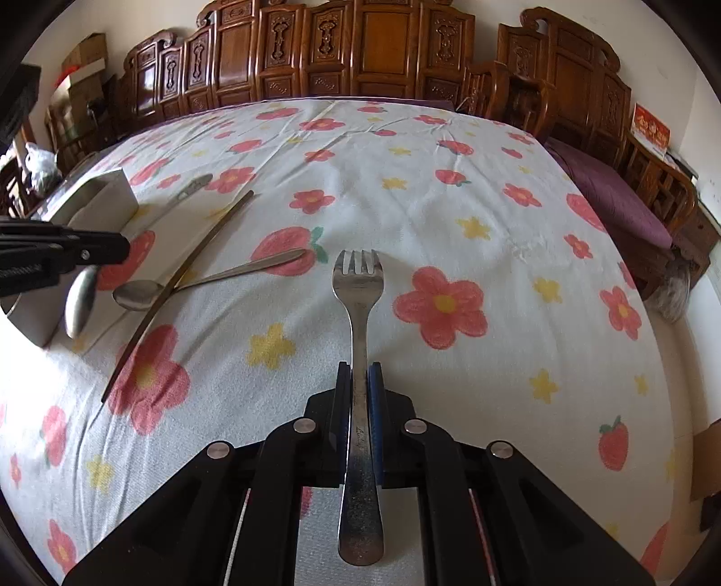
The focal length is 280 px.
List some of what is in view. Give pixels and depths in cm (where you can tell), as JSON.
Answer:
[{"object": "metal fork", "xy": [358, 289], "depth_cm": 14.3}, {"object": "tray", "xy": [106, 194]}, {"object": "spoon", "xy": [80, 301]}]

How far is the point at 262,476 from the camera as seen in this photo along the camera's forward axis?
5.8 centimetres

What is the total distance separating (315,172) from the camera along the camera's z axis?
247 mm

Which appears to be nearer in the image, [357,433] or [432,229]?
[357,433]

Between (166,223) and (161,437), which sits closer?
(161,437)

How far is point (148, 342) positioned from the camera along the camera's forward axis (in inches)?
5.41

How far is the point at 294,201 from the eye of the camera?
21.7 centimetres

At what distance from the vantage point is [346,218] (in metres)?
0.202

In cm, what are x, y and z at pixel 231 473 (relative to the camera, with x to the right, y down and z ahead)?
(-3.5, 4.6, 6.0)

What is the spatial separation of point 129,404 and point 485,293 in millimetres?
228

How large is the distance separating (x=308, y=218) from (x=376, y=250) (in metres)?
0.061

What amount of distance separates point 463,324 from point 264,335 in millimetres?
110

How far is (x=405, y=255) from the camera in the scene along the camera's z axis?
17.9cm

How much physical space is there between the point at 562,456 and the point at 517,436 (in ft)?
0.109

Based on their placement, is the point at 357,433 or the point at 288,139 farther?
the point at 288,139

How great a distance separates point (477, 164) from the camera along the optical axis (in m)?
0.274

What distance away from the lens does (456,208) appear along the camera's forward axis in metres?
0.215

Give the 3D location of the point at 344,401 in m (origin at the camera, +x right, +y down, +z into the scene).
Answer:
(-0.005, 0.035, 0.096)
